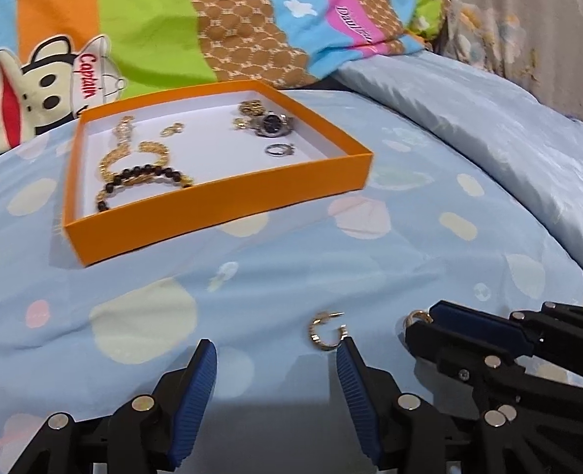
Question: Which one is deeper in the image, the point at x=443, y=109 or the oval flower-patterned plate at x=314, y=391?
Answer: Oval flower-patterned plate not found.

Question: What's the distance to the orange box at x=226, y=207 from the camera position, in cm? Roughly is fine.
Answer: 17

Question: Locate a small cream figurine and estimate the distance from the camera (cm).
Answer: No small cream figurine in view.

